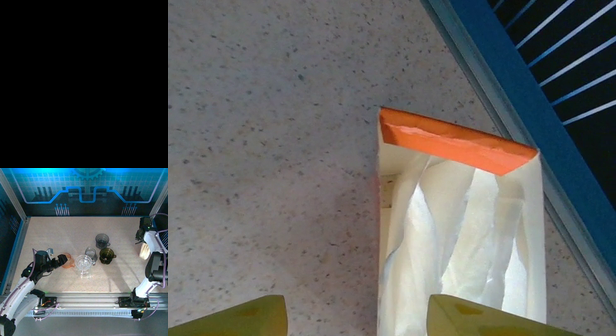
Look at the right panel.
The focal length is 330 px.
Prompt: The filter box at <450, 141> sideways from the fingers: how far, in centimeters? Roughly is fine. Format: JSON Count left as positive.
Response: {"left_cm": -3}

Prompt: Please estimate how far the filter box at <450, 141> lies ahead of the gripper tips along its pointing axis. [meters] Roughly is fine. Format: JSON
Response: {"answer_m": 0.03}

